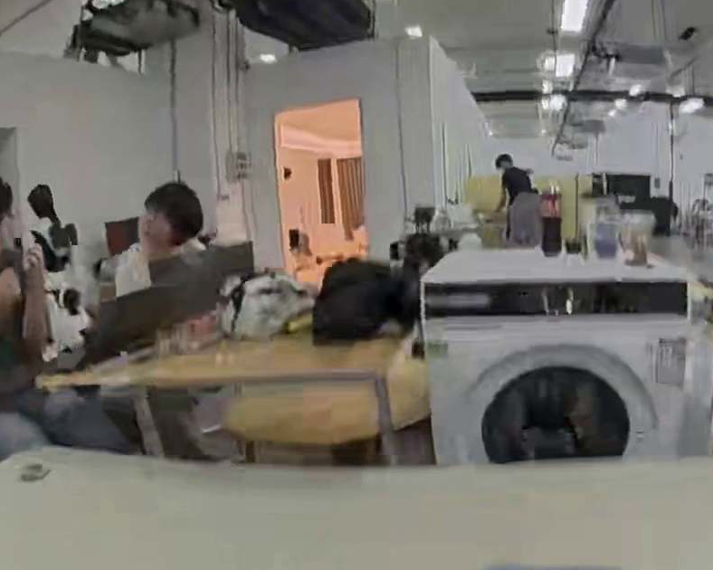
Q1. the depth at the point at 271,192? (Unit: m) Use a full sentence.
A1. In this image, the depth of the point at 271,192 is roughly 6.43 meters.

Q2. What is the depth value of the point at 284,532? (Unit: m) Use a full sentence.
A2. Seen from the camera, the point at 284,532 lies at a depth of 0.71 meters.

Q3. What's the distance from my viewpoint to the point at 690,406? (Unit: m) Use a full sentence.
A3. The distance between the lens and the point at 690,406 is 0.96 meters.

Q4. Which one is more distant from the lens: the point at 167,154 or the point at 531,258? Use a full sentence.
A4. Of the two, the point at 167,154 and the point at 531,258, the farther is the point at 167,154.

